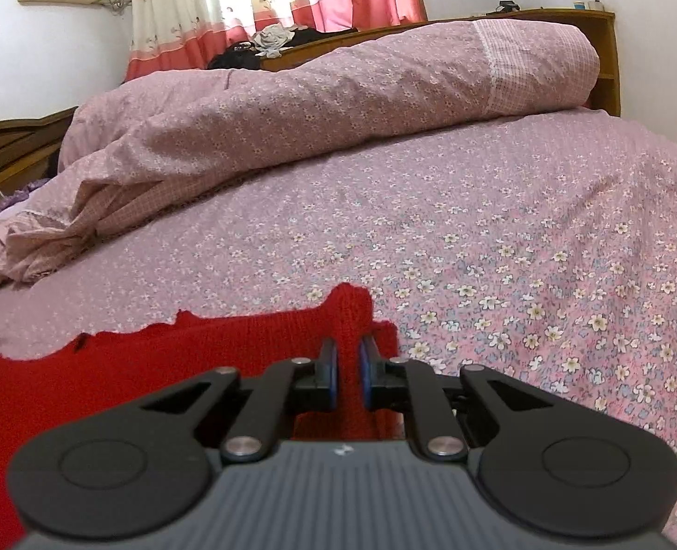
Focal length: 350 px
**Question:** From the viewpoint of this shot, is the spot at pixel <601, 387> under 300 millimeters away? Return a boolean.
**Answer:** true

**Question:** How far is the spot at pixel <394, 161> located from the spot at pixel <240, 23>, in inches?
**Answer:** 98.7 inches

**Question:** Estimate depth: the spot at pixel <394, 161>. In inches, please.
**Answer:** 17.3 inches

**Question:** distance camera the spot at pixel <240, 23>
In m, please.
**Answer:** 2.035 meters

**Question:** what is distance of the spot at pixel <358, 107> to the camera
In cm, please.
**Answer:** 47.6 centimeters

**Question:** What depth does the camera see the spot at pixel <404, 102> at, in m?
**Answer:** 0.474 meters

